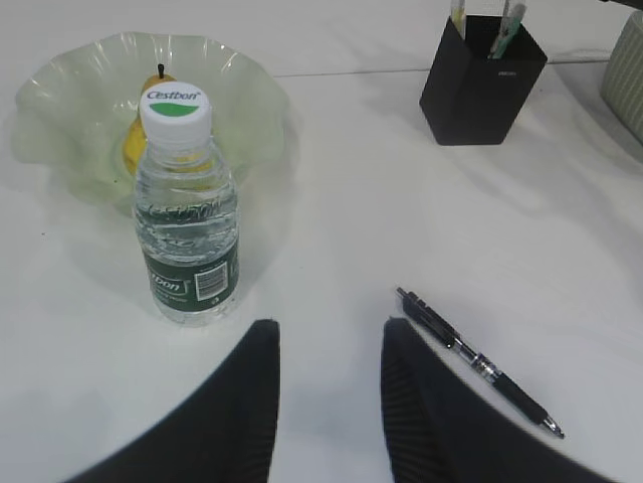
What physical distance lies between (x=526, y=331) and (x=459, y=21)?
0.29m

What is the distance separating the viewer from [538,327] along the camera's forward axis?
0.39 m

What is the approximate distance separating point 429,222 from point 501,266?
2.78 inches

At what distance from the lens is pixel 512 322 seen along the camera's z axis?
387 mm

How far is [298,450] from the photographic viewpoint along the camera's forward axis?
0.31m

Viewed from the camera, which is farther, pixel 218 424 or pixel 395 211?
pixel 395 211

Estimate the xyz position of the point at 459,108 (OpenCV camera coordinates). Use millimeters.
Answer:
(131, -111, 472)

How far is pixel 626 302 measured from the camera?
1.356ft

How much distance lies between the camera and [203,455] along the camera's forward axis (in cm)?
6.7

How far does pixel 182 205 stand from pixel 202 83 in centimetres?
25.8

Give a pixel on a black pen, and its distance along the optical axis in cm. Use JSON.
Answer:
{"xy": [477, 363], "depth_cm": 35.4}

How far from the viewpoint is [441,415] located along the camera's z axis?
78 mm

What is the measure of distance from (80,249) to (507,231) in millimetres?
358

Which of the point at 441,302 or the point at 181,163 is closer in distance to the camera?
the point at 181,163

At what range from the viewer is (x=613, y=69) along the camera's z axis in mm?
580

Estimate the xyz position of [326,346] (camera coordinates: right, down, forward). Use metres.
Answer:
(0.003, 0.087, 0.354)

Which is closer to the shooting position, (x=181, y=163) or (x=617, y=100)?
(x=181, y=163)

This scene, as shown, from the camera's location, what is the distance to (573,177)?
1.659ft
